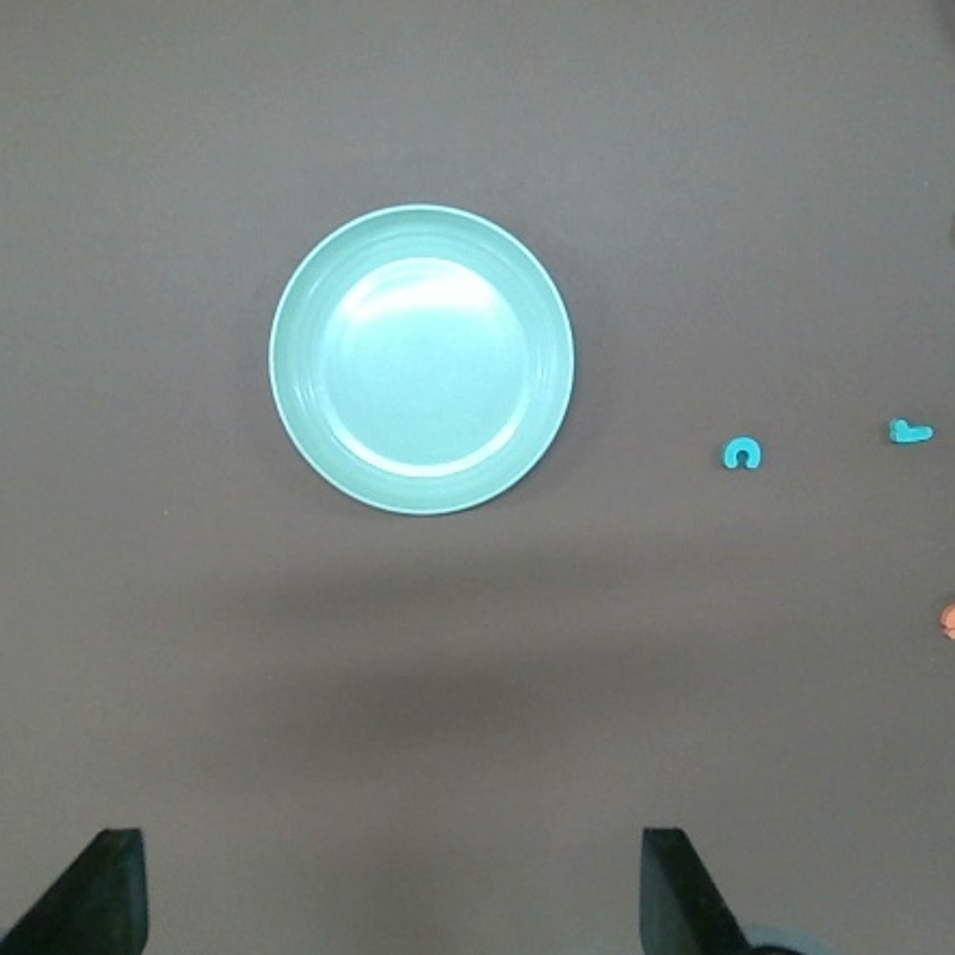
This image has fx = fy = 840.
**Question:** Distance from the end of the fingers to the plate at pixel 421,347, please.
**Answer:** 43.6 centimetres

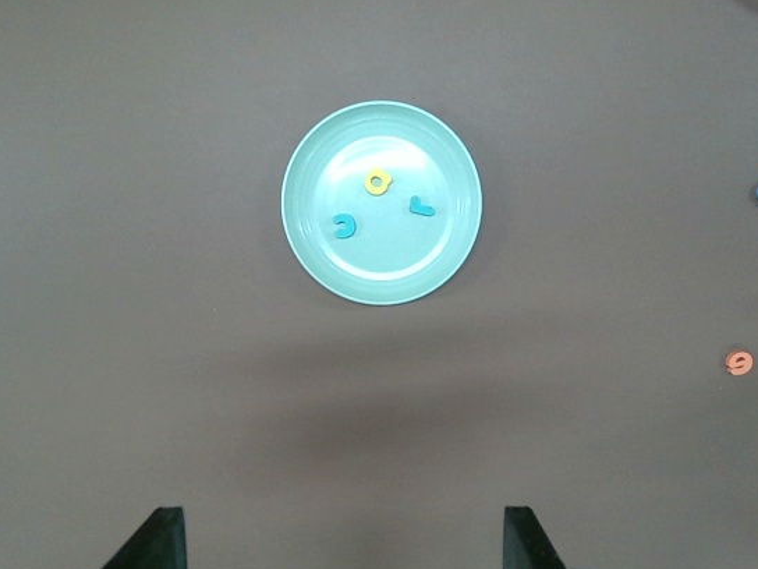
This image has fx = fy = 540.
**Question:** Distance from the end of the fingers to the plate at pixel 381,200, please.
**Answer:** 42.4 centimetres

